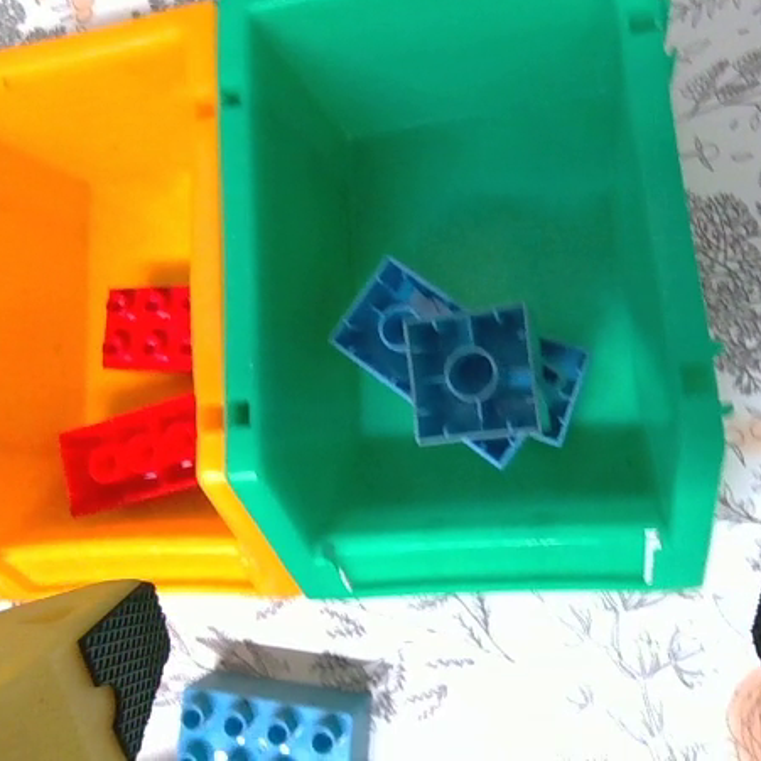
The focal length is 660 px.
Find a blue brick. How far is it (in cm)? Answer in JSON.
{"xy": [270, 724], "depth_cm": 21.5}
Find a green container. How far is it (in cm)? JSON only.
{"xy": [466, 559], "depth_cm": 19.1}
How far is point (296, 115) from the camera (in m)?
0.211
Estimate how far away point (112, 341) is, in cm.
24.6
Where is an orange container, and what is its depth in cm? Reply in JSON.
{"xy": [9, 154], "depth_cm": 24.3}
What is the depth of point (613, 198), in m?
0.232
